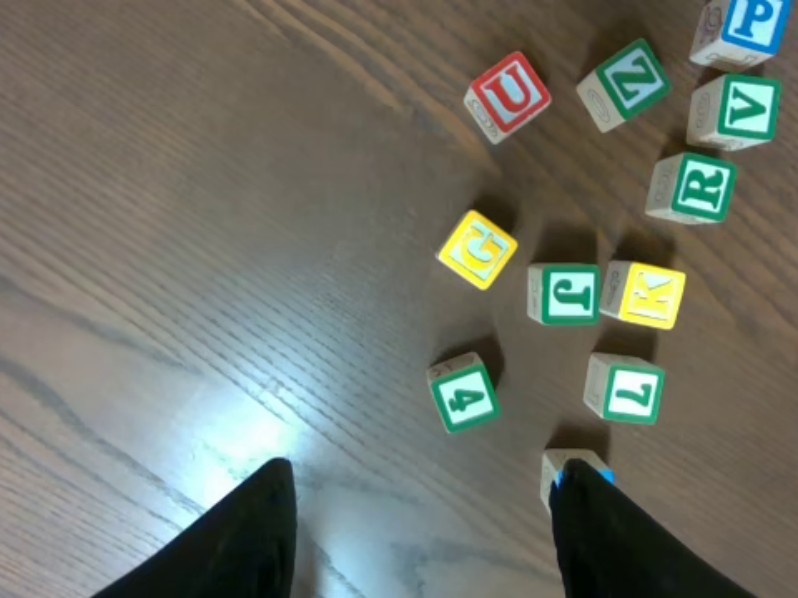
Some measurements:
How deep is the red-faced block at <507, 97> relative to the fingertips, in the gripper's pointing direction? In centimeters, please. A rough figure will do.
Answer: 21 centimeters
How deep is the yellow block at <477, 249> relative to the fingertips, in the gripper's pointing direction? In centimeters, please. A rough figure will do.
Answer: 18 centimeters
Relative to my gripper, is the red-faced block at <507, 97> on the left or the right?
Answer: Right
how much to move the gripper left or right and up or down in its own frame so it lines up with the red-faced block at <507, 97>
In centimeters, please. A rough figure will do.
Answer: 4 centimeters to the right and 5 centimeters up
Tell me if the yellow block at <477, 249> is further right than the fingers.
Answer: Yes
